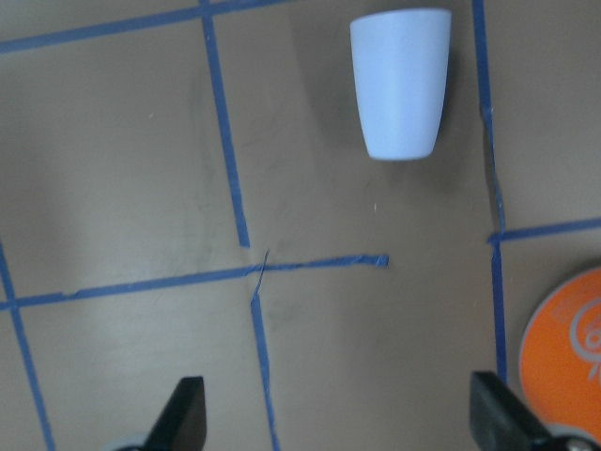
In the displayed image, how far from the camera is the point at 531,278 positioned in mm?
354

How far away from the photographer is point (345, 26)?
334mm

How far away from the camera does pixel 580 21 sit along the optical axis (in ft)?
1.088

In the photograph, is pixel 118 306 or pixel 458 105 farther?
pixel 118 306

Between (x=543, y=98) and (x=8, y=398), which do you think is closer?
(x=543, y=98)

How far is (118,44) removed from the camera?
344 millimetres

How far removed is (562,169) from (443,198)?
0.096 metres

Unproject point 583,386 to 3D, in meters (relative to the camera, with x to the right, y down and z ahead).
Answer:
(0.239, 0.135, 0.367)

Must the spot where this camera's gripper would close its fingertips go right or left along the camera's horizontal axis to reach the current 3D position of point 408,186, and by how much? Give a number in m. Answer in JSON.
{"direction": "right", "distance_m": 0.072}

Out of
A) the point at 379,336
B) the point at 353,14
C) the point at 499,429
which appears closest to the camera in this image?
the point at 499,429

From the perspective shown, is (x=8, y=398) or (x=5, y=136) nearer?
(x=5, y=136)

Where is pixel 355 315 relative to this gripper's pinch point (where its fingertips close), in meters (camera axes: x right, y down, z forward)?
(0.032, 0.015, 0.200)

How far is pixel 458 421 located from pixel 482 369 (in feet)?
0.162

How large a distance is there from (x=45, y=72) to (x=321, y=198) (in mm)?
243

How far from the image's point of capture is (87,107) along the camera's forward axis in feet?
1.145

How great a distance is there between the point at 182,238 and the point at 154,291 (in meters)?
0.052

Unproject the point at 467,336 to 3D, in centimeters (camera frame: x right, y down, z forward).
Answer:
(13.7, 9.1, 36.1)

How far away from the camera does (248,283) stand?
360 mm

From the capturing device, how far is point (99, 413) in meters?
0.376

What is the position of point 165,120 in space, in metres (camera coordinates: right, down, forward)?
(-0.109, -0.085, 0.348)

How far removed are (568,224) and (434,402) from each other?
183 millimetres

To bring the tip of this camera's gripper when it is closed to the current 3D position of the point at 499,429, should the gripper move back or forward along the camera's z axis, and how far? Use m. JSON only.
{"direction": "back", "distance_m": 0.037}

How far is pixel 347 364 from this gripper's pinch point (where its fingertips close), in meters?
0.214

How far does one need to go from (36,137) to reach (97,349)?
183 millimetres

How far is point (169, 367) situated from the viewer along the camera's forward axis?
370 millimetres

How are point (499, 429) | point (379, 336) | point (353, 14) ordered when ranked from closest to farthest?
point (499, 429) < point (353, 14) < point (379, 336)

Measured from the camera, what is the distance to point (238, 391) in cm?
37.0
